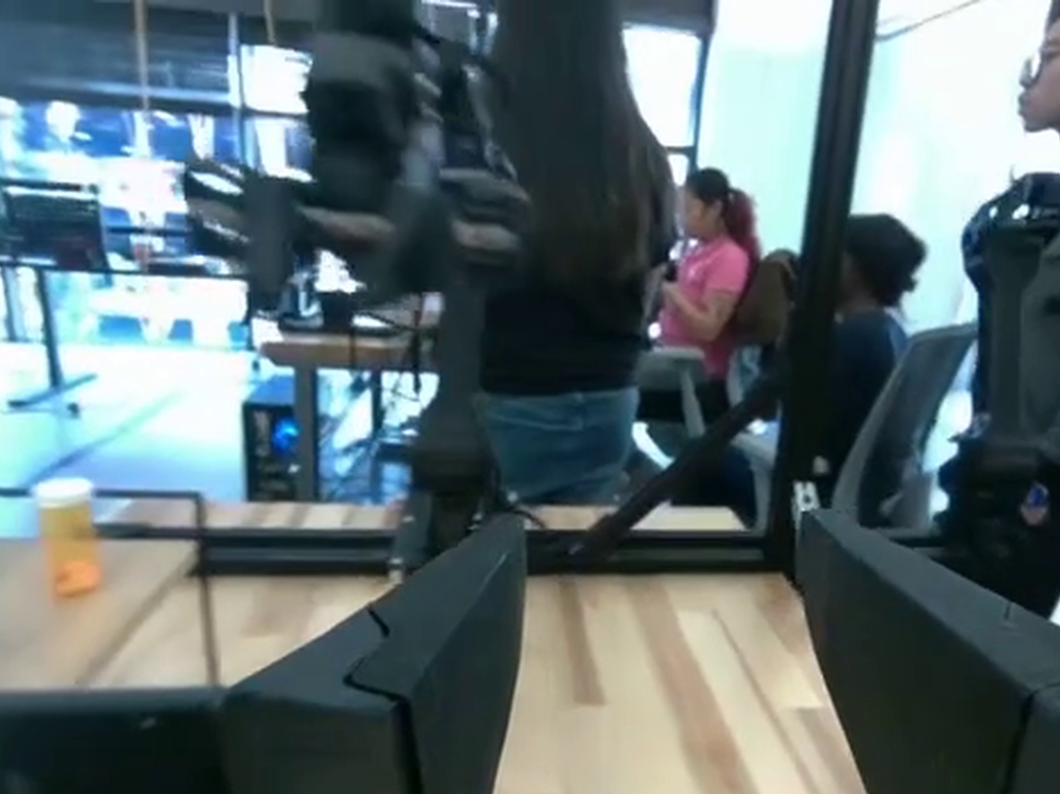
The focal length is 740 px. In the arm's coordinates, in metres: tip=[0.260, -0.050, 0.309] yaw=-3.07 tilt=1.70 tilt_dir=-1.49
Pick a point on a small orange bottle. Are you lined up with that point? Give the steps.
Small orange bottle: at (62, 493)
Where the gripper would land, going straight down: below the image
Error right in the image ~ -0.290 m
Error up in the image ~ 0.275 m
Image right, in the arm's axes = (cos(yaw), sin(yaw)) = (cos(-3.07), sin(-3.07)) = (-0.997, -0.072)
Image up, in the arm's axes = (-sin(yaw), cos(yaw)) = (0.072, -0.997)
Move = error right * image right + error up * image up = -0.290 * (-0.997, -0.072) + 0.275 * (0.072, -0.997) = (0.309, -0.253) m
New position = tip + move = (0.260, -0.050) + (0.309, -0.253) = (0.569, -0.303) m
Distance to move = sqrt(0.309**2 + (-0.253)**2) = 0.399 m
Lined up (within 0.02 m)? 0.399 >= 0.02, so no
